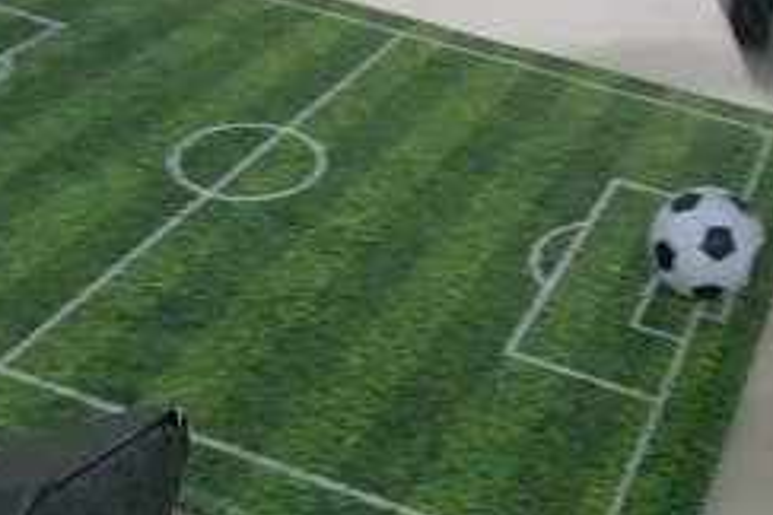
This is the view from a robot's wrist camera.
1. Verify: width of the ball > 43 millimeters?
No.
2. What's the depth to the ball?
244 millimeters.
